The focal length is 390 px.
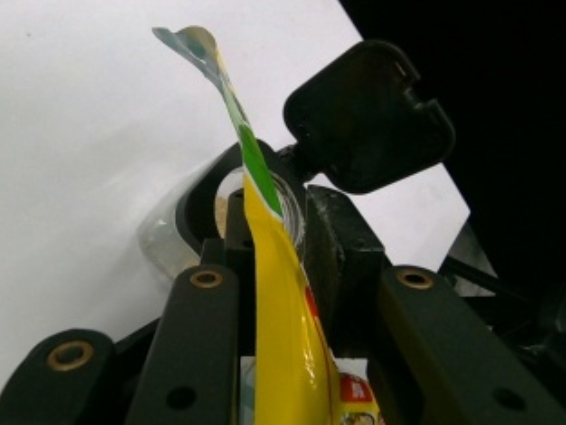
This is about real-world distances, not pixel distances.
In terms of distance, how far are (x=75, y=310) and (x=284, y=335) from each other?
195 mm

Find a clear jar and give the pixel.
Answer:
[174,236]

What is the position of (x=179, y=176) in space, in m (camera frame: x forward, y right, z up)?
(0.279, -0.075, 0.026)

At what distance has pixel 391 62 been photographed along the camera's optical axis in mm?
187

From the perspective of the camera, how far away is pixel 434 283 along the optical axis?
76 mm

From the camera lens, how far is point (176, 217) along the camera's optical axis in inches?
7.89

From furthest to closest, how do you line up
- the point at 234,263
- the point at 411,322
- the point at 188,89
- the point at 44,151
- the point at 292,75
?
the point at 292,75 → the point at 188,89 → the point at 44,151 → the point at 234,263 → the point at 411,322

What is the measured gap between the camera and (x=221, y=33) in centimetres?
32.8

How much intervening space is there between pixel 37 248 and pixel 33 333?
0.048 meters

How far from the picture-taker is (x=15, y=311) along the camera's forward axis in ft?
0.664

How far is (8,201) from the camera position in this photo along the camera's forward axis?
0.688 feet

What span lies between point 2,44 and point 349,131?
215 millimetres

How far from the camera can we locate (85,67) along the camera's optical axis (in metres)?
0.252

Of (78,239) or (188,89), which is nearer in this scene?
(78,239)

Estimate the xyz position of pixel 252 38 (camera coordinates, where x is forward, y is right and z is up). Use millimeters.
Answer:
(347, -28, 154)

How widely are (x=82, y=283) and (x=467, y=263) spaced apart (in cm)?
150.6

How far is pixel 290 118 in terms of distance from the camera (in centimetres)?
22.4

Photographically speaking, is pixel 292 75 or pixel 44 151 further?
pixel 292 75
